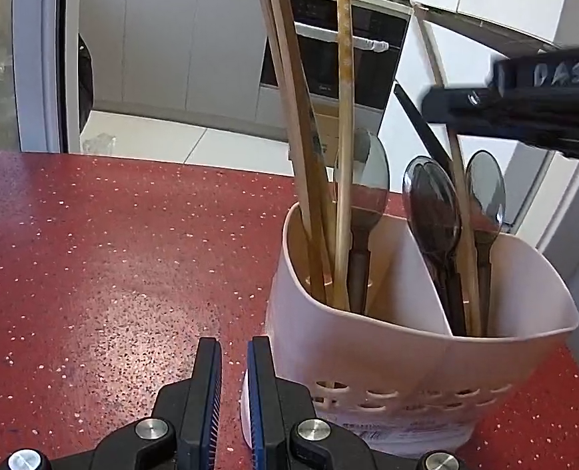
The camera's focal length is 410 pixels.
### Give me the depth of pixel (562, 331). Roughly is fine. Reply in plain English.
The z-distance from the camera to pixel (562, 331) is 6 inches.

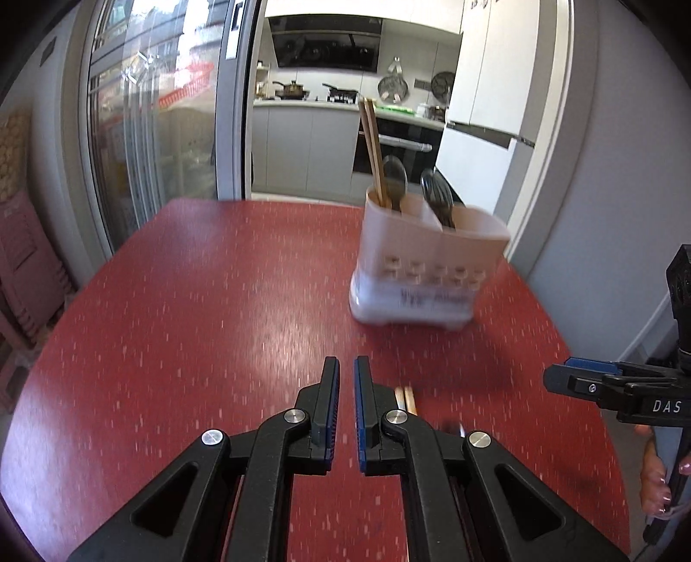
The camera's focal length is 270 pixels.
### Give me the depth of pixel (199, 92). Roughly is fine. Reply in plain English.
The z-distance from the camera to pixel (199, 92) is 18 inches.

